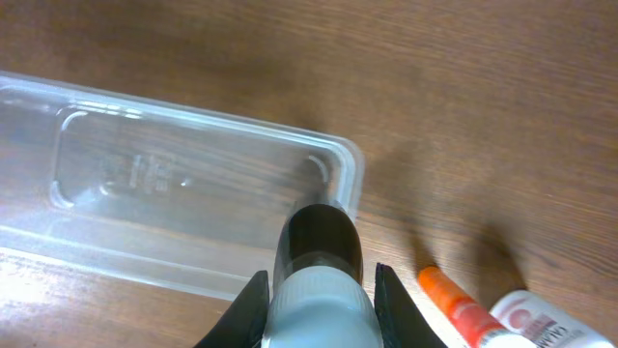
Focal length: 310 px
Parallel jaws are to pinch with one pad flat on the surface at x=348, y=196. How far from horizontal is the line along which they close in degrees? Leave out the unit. 90
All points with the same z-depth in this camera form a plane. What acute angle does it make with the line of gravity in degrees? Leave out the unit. 87
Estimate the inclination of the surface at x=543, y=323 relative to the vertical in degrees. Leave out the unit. 0
